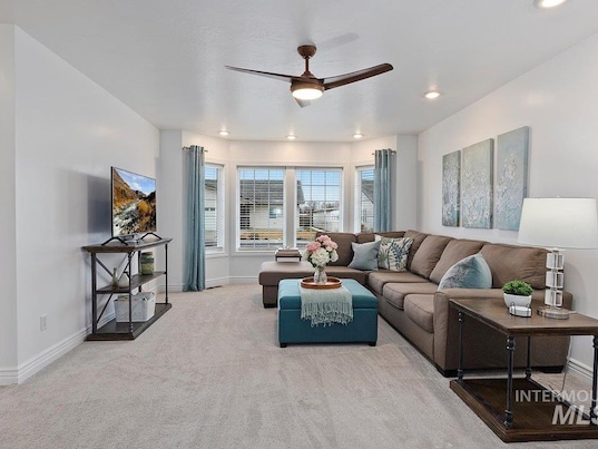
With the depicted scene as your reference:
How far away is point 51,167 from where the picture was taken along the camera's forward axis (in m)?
3.17

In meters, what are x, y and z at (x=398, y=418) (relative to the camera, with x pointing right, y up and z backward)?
(0.61, -1.19, -2.31)

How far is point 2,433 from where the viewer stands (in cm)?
213

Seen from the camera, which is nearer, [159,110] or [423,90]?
[423,90]

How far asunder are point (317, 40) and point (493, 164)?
2427mm

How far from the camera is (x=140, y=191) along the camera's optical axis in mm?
4441

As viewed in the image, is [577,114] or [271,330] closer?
[577,114]

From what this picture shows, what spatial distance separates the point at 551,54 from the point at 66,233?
4.49 metres

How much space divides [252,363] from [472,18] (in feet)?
10.1

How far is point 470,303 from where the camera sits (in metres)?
2.69

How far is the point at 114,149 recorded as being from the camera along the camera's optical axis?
437cm

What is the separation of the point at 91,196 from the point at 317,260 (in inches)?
96.2

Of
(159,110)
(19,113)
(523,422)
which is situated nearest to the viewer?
(523,422)

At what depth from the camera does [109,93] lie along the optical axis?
418 cm

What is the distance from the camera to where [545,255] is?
3.11 m

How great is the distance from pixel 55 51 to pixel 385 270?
4472 mm

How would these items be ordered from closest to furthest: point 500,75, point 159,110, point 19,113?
point 19,113
point 500,75
point 159,110

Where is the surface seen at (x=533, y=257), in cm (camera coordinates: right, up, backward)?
(195, -28, -311)

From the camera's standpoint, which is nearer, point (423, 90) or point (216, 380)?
point (216, 380)

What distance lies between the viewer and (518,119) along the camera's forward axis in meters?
3.63

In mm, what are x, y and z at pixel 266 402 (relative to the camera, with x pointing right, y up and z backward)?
(-216, -1186, -2493)

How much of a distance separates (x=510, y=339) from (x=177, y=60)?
328cm

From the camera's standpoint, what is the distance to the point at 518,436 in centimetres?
208
